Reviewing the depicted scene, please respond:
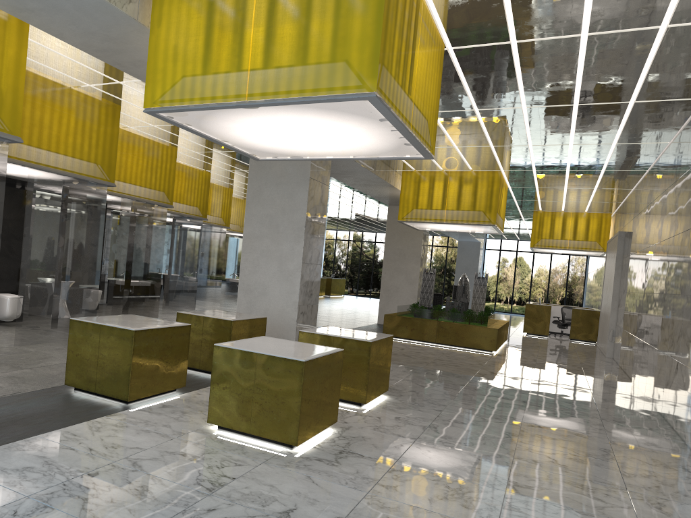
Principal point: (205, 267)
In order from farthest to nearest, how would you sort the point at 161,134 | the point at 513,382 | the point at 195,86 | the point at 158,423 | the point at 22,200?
the point at 161,134 > the point at 22,200 > the point at 513,382 > the point at 158,423 > the point at 195,86

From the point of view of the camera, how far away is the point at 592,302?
3413cm

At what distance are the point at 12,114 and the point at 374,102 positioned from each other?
5.68 metres

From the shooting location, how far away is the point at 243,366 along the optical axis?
7397mm

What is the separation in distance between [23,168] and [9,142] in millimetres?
4091

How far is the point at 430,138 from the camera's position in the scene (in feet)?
28.3

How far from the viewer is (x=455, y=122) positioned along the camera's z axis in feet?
43.4

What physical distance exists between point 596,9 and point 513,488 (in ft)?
19.9

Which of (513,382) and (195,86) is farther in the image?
(513,382)

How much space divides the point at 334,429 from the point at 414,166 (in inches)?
517

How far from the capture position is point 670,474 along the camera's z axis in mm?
7557

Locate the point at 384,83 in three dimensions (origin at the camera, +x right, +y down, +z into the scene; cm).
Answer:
(195, -200, 625)

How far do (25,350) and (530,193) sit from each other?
787 inches

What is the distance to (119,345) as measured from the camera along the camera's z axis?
8455 mm

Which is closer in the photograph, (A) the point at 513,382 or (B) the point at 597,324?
(A) the point at 513,382

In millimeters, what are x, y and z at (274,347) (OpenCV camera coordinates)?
(943, 1081, 7854)

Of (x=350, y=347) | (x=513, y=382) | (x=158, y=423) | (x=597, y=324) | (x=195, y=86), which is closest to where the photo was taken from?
(x=195, y=86)

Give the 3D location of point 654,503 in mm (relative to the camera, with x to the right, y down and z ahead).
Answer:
(5001, 2634, 6432)

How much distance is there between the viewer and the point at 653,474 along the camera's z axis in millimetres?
7491

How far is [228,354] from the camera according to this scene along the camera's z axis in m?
7.51

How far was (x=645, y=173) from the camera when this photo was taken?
16974 mm

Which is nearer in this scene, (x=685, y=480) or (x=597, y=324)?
(x=685, y=480)

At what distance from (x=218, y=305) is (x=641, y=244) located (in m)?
16.9
